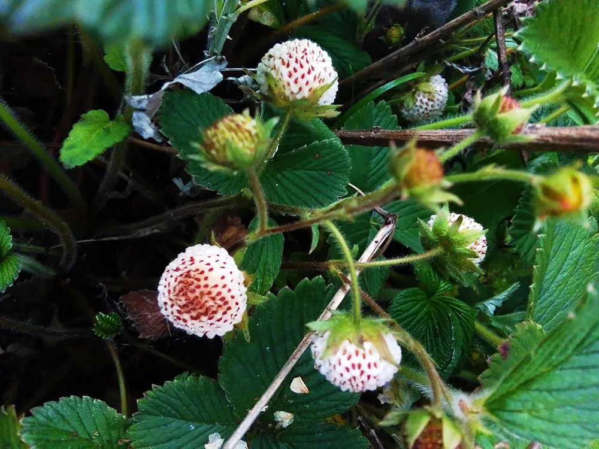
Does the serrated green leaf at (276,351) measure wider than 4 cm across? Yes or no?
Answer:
no
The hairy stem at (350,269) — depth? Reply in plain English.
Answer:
The distance from the camera to the hairy stem at (350,269) is 14.4 cm.
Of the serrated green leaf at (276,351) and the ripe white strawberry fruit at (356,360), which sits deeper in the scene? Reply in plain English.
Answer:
Between the serrated green leaf at (276,351) and the ripe white strawberry fruit at (356,360), the greater distance from the camera belongs to the serrated green leaf.
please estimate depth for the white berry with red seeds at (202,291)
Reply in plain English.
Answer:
The white berry with red seeds at (202,291) appears at a camera distance of 14.5 cm.
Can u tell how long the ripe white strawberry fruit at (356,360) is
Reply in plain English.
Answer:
At full length, the ripe white strawberry fruit at (356,360) measures close to 1.5 cm.
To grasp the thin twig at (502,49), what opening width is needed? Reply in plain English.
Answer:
To grasp the thin twig at (502,49), the gripper must open about 0.2 cm.
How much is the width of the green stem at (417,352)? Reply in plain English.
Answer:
The green stem at (417,352) measures 0.2 cm across.
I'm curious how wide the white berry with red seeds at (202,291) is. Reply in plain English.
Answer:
The white berry with red seeds at (202,291) is approximately 1.6 cm in width.
